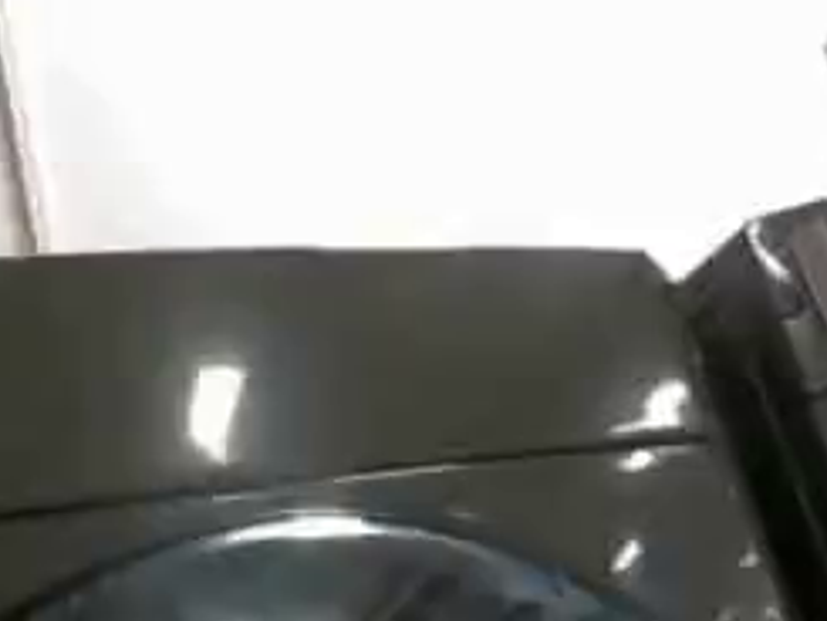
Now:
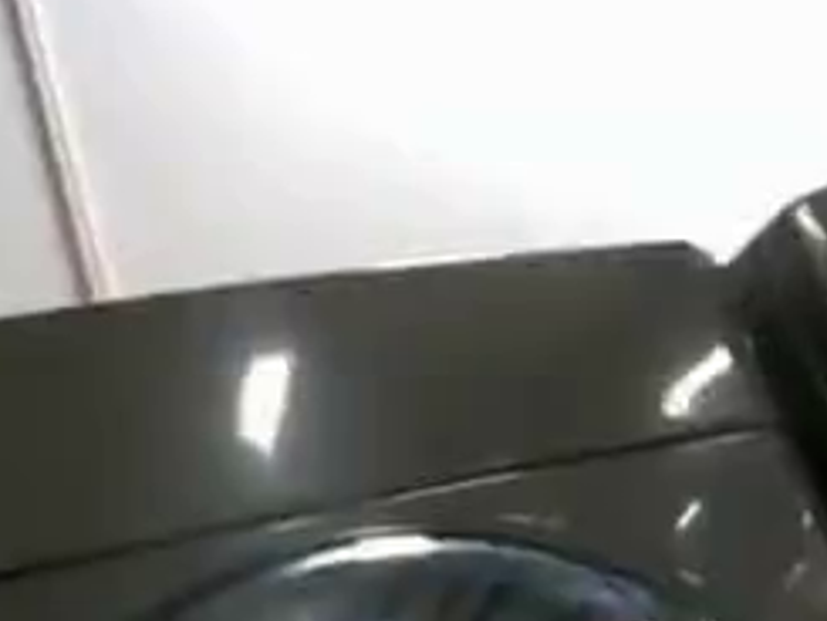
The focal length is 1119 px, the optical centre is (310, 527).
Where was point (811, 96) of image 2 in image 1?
[769, 141]
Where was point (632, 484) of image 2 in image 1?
[574, 486]
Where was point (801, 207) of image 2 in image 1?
[756, 229]
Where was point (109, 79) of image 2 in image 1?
[74, 58]
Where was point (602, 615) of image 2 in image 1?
[539, 615]
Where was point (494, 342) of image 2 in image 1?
[446, 332]
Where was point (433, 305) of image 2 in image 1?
[387, 289]
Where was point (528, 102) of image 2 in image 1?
[493, 121]
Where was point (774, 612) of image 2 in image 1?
out of view
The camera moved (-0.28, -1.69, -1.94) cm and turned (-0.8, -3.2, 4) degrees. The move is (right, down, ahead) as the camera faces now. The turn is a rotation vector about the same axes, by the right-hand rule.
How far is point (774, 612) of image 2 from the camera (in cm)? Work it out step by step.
In image 1: out of view, so can't triangulate
Depth by eye ~ 59.7 cm
